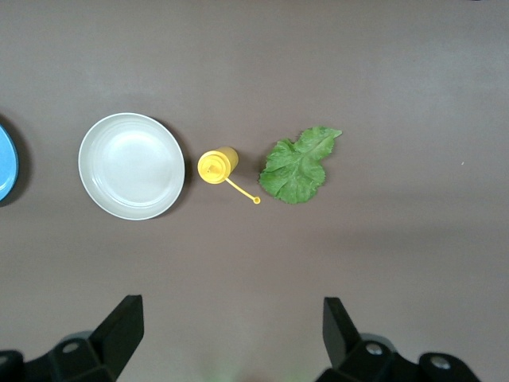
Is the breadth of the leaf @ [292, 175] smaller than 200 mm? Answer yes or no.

Yes

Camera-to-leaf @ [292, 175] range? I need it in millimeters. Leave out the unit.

578

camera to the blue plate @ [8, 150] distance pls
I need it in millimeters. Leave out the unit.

577

